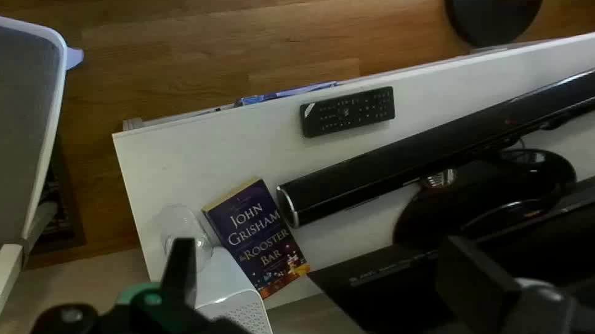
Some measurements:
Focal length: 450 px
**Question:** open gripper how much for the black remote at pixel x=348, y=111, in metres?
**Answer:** 0.056

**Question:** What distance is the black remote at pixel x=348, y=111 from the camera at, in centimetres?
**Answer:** 73.2

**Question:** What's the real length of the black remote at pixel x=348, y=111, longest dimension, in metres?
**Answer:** 0.162

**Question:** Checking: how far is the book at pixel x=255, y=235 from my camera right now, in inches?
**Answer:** 29.2

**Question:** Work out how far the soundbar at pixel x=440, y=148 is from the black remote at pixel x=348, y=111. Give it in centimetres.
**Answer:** 16.3

